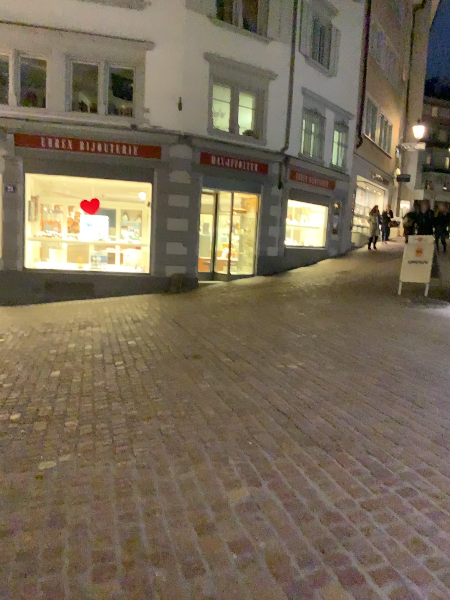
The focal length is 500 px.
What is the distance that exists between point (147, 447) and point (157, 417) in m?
0.54

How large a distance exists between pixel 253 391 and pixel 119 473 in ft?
5.12

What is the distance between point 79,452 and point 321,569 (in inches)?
67.6

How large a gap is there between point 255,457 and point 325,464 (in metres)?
0.40

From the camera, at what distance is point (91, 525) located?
7.32 feet

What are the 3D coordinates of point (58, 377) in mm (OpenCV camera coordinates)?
(-1616, 820, 4852)

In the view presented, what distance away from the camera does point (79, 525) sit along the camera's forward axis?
224cm

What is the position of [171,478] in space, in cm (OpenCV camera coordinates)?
(-28, 97, 262)

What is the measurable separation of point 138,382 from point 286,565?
284 cm

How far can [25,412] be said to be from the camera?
3.87 metres

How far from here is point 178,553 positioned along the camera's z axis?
6.57 ft

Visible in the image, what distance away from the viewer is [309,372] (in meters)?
4.48

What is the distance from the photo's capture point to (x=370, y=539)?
200cm

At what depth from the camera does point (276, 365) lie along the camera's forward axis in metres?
4.77

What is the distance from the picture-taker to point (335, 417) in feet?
11.0

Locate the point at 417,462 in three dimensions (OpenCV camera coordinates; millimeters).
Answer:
(1028, 896, 2645)

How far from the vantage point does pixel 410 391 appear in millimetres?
3812
